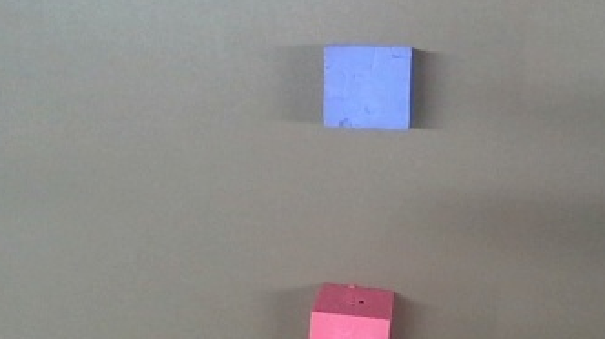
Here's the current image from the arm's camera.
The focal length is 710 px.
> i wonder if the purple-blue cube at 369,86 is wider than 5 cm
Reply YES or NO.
YES
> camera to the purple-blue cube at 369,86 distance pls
50.3 cm
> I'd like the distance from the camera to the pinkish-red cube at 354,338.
53.2 cm
